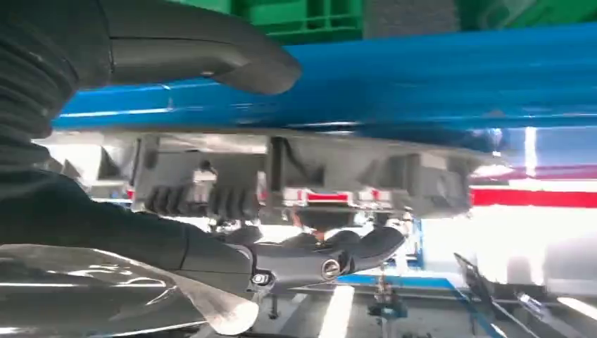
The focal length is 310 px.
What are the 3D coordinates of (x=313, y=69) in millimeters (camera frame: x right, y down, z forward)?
(8, -57, 171)

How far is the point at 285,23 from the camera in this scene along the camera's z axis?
0.819 ft

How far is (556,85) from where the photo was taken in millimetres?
157

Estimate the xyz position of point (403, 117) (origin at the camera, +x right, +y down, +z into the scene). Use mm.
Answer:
(58, -29, 167)

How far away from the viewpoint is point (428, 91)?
16.5cm

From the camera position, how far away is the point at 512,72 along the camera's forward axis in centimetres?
16.0

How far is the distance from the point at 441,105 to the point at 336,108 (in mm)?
57

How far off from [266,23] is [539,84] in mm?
196

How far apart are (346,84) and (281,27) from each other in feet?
0.374

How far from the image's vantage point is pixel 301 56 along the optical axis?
0.172 meters

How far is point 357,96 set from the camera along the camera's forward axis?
0.170 meters

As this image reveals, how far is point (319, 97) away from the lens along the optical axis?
0.172m

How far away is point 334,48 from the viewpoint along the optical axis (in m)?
0.170

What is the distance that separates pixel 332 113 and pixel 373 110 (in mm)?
23

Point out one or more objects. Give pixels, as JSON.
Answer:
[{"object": "red tape", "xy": [536, 198]}]
